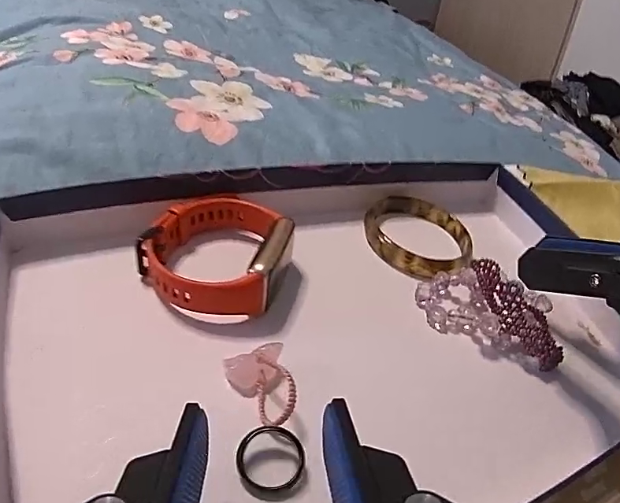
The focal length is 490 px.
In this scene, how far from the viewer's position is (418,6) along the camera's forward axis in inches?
94.78

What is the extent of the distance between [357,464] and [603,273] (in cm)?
12.9

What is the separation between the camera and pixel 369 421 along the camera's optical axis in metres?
0.171

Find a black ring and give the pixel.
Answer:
(271, 462)

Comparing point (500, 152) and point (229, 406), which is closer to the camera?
point (229, 406)

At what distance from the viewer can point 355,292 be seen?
0.223m

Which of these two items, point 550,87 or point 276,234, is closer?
point 276,234

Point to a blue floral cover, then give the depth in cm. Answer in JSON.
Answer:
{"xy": [116, 78], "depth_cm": 47.6}

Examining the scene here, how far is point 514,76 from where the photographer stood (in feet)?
6.667

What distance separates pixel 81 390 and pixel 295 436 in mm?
78

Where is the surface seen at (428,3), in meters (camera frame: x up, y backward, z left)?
(1.389, -2.408, -0.685)

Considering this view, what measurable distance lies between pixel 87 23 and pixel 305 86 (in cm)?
36.1

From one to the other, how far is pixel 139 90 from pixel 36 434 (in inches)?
16.12

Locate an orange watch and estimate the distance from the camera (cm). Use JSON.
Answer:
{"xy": [216, 264], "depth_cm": 21.9}

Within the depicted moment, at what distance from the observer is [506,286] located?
22.2cm

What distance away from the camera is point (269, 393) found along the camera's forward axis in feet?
0.564

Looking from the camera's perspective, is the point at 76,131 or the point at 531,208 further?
the point at 76,131

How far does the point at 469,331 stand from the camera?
218 millimetres

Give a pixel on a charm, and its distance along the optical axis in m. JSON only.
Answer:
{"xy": [263, 385], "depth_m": 0.170}

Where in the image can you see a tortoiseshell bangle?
(417, 238)

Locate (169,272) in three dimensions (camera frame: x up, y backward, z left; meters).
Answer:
(-0.008, -0.183, 0.054)

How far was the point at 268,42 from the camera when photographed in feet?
2.840
